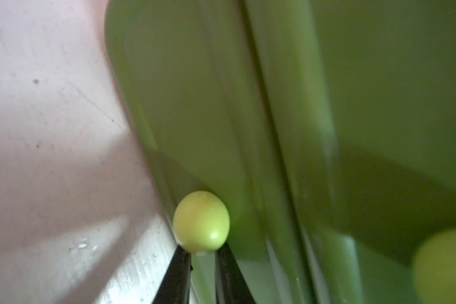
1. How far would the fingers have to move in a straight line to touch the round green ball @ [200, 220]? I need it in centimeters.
The gap between the jaw tips and the round green ball @ [200, 220] is about 2.6 centimeters.
